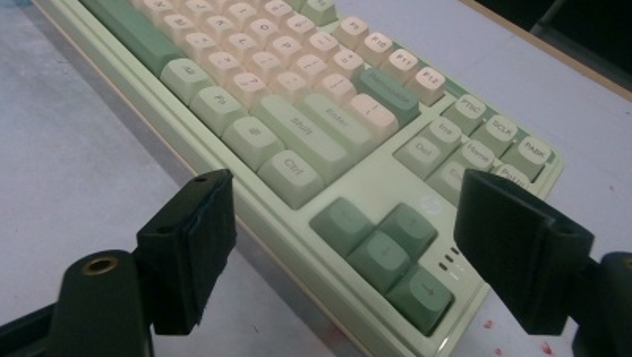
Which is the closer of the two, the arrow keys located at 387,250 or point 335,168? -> the arrow keys located at 387,250
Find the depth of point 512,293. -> 7.5 centimetres
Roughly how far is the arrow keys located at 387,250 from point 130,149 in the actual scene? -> 12.3 centimetres
